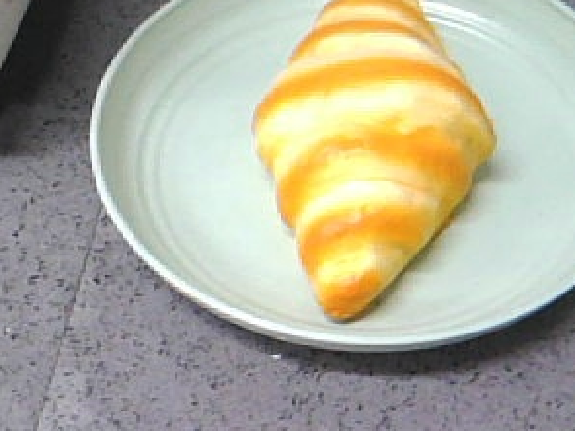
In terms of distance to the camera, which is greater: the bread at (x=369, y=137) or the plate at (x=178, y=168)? The plate, I'd say.
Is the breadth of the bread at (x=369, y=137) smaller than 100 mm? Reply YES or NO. YES
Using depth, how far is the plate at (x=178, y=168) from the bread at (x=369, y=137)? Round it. Estimated: 0.08 m.
